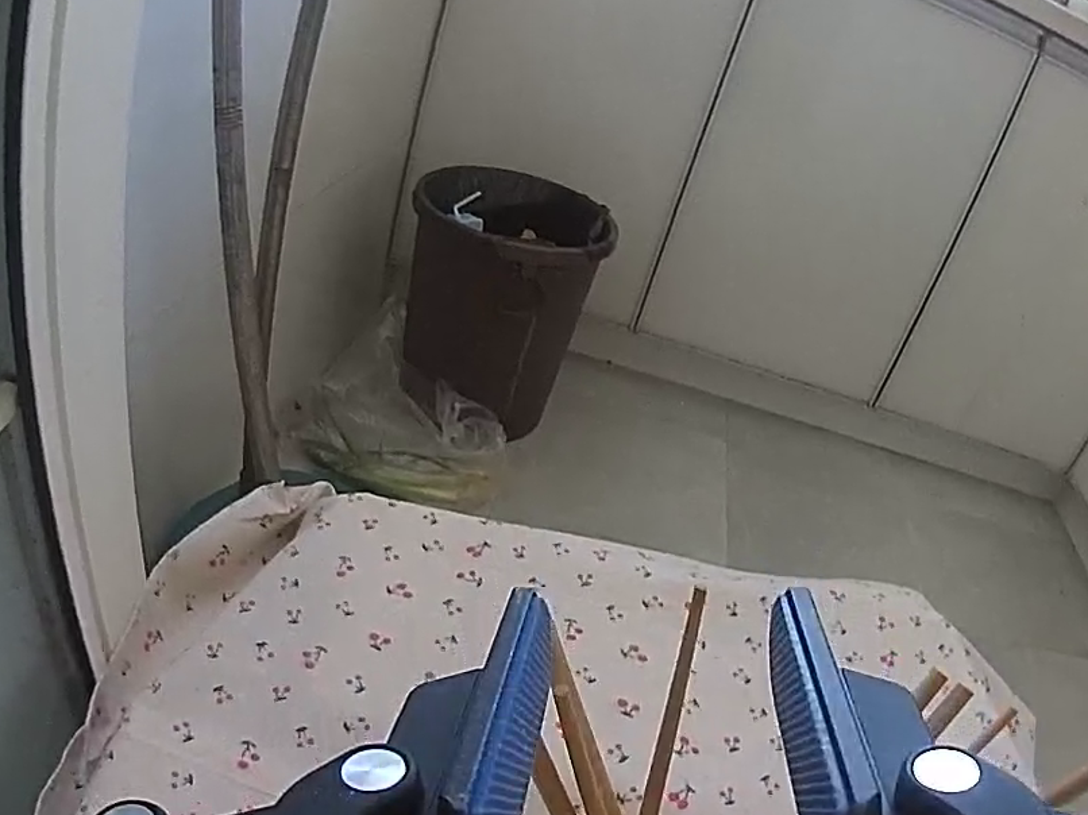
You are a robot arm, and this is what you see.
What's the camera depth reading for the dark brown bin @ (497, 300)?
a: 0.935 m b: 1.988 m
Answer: a
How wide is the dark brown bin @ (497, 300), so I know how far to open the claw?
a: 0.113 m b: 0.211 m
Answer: b
